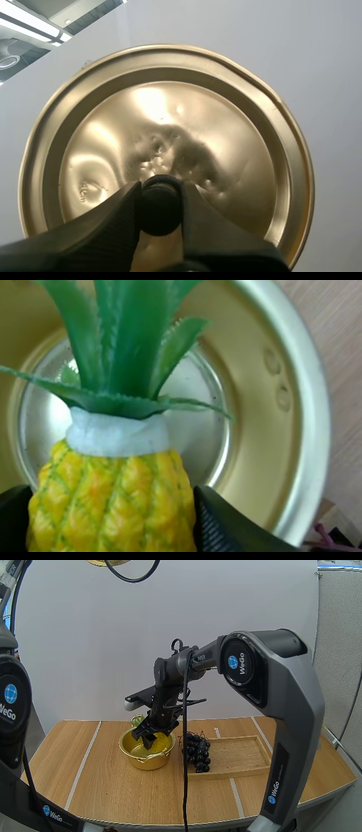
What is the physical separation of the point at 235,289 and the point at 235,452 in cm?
8.6

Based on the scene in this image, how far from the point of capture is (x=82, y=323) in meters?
0.09

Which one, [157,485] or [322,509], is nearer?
[157,485]

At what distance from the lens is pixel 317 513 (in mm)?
116

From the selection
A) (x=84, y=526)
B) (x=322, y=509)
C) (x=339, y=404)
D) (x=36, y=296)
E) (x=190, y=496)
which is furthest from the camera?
(x=339, y=404)

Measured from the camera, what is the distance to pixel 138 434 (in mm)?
92

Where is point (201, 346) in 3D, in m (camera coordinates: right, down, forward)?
(0.011, -0.038, 0.177)

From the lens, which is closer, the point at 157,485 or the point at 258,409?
the point at 157,485

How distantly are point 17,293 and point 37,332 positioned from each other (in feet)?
0.10

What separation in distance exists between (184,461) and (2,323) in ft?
0.38

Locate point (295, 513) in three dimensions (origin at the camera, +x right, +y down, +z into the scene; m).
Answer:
(0.039, 0.034, 0.115)

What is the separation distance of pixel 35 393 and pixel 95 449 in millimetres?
101

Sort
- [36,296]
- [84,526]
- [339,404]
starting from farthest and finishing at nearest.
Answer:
[339,404] → [36,296] → [84,526]

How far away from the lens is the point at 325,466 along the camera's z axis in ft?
0.38

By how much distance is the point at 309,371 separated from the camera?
0.376 feet

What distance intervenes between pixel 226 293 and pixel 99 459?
80mm

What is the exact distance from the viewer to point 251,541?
78 millimetres

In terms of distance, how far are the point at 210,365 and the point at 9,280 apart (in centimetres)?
10.6

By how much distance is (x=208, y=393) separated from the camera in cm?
18.0

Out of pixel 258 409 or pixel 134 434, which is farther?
pixel 258 409

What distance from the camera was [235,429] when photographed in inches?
6.90

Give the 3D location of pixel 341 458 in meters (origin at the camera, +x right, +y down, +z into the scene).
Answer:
(0.092, 0.024, 0.194)

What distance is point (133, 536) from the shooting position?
0.274 feet
